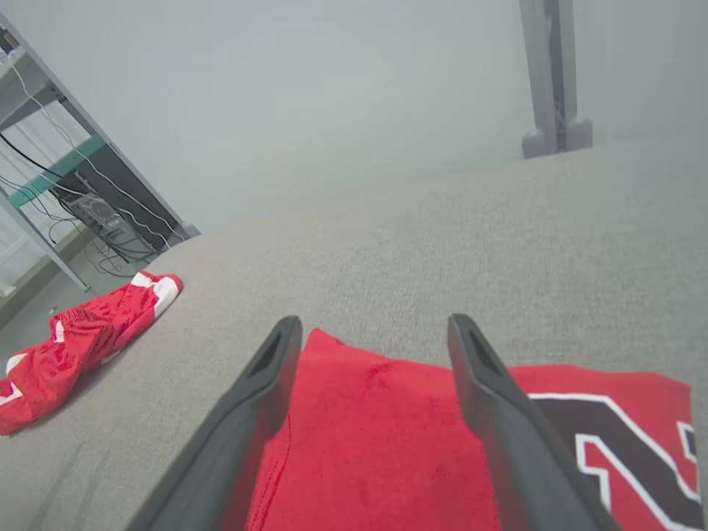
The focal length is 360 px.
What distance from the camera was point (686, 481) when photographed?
0.119 metres

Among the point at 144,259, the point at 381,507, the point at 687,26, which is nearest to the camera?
the point at 381,507

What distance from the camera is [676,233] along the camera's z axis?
0.737 ft

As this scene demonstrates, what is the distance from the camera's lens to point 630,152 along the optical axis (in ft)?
1.028

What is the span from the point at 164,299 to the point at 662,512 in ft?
1.555

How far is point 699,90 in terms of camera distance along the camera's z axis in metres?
0.537

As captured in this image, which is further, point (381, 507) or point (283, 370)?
point (381, 507)

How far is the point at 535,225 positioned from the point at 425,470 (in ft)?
0.680

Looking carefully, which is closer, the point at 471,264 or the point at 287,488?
the point at 287,488

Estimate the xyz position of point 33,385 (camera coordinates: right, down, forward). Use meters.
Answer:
(-0.345, 0.129, 0.397)

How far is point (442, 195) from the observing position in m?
0.385

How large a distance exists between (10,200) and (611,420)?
217.1 cm

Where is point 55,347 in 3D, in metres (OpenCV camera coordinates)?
(-0.334, 0.092, 0.416)

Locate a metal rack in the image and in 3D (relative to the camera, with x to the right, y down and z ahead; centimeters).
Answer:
[71, 161], at (-114.6, -42.4, 150.6)

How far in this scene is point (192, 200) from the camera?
105.1cm

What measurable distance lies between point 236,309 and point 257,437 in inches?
12.40

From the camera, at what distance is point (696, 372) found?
16.5 cm

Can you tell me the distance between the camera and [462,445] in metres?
0.157
